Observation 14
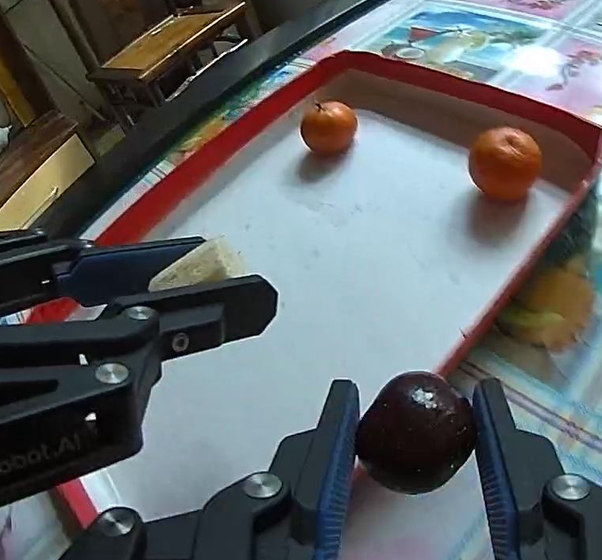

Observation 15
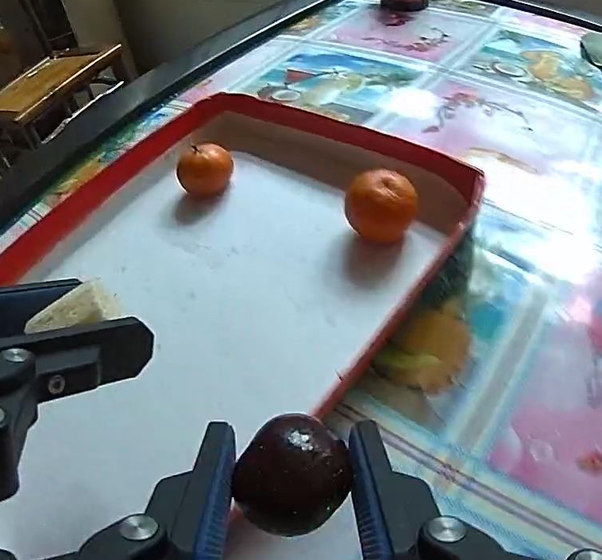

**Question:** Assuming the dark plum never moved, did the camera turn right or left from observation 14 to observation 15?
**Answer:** right

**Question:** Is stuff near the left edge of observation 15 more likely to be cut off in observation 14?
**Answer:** no

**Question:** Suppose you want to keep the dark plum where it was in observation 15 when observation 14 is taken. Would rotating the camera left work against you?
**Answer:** yes

